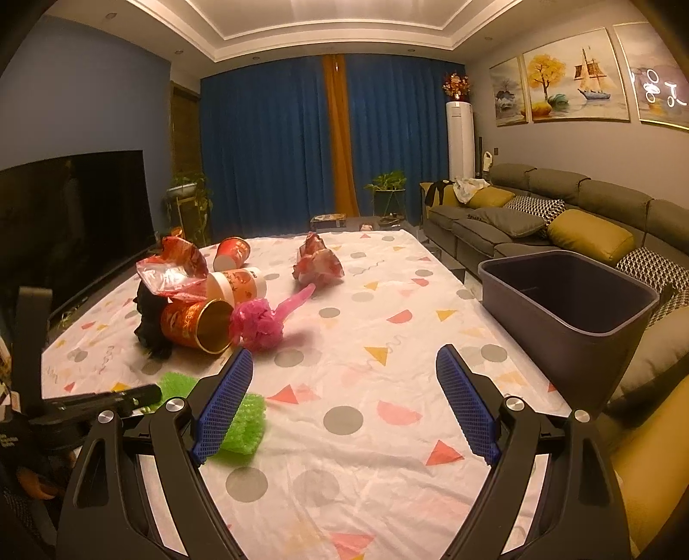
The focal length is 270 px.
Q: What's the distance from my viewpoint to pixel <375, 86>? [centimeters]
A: Estimated at 269.0 centimeters.
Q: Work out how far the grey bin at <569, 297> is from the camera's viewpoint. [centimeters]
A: Approximately 34.2 centimeters.
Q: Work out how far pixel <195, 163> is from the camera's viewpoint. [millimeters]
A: Somewhere near 2740 millimeters.
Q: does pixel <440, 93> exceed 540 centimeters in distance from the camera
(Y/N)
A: N
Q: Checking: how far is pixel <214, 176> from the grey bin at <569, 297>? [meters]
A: ~3.663 meters
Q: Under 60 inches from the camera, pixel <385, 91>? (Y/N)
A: N
